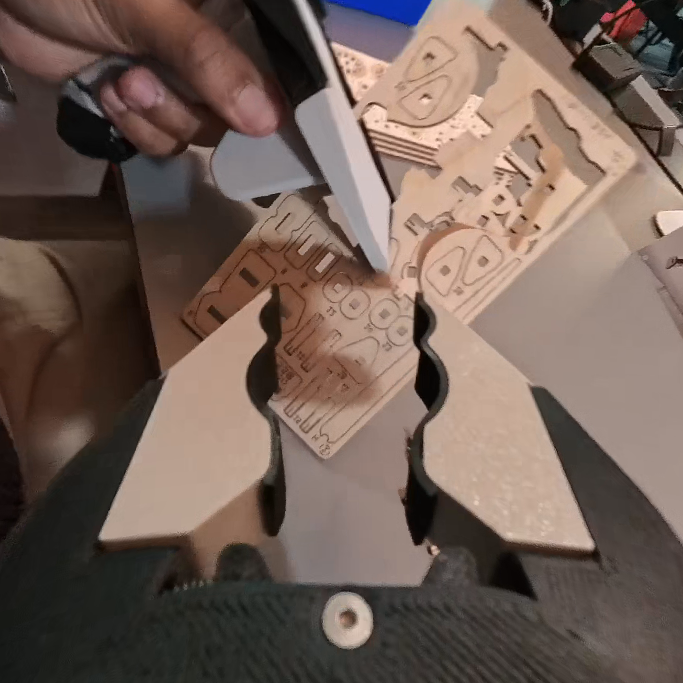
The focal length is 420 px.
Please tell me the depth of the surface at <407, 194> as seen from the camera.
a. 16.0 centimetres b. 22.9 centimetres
a
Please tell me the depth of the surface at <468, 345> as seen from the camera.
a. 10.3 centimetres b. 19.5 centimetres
a
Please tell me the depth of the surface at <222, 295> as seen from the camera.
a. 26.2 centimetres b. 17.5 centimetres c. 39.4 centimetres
b
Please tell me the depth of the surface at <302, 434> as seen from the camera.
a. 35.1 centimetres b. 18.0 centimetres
b
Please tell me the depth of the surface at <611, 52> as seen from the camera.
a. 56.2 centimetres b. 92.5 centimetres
a
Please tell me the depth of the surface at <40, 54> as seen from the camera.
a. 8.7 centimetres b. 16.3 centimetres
b
